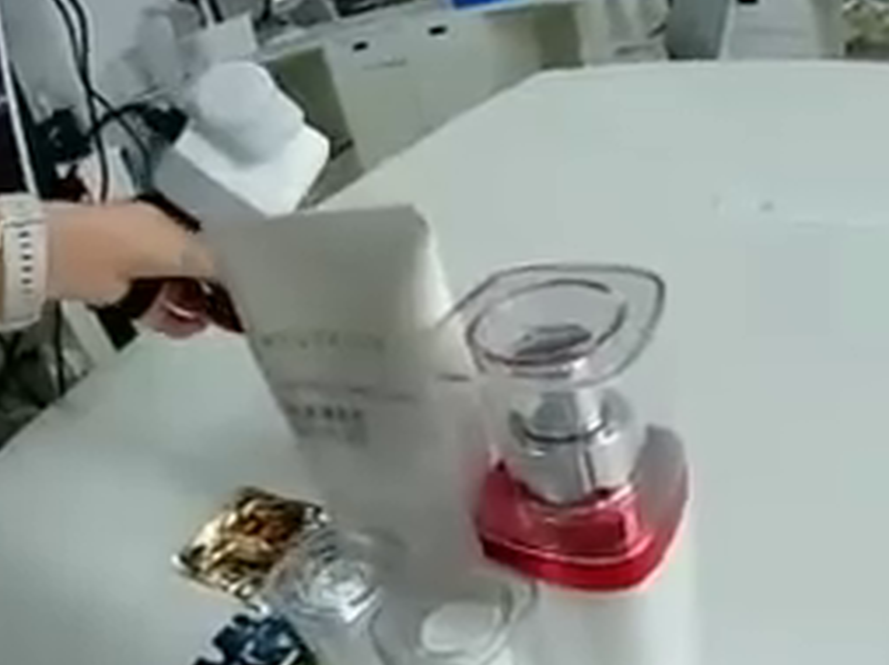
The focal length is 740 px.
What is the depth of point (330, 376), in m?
0.150
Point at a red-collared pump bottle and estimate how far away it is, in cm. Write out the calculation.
Pixel: (579, 505)
Edges: (483, 552), (688, 531)
Size in the image = sqrt((688 - 483)**2 + (552 - 531)**2) = 206 px
Physical size ~ 4.0 cm
Depth = focal length * physical size / size in the image = 740 * 4.0 / 206 = 14.4 cm
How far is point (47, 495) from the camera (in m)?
0.449
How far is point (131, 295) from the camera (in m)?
0.330
